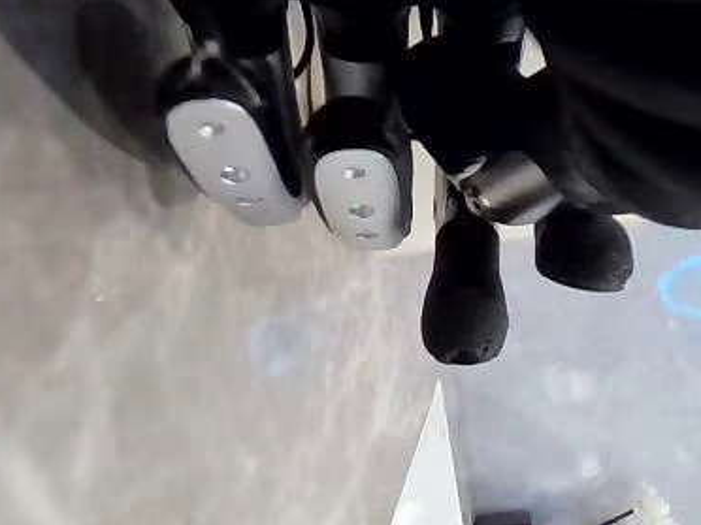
| depth at the spot at 183,294 | 8.4 cm |
| the spot at 55,279 camera distance | 6.3 cm |
| farther object (the spot at 279,121 | the spot at 121,362) | the spot at 279,121 |
| the spot at 170,236 z-depth | 8.3 cm |
| 3D dist the spot at 223,418 to the spot at 55,279 | 3.8 cm |
| distance camera to the spot at 223,418 | 9.3 cm |
| camera range to the spot at 204,399 | 8.8 cm |
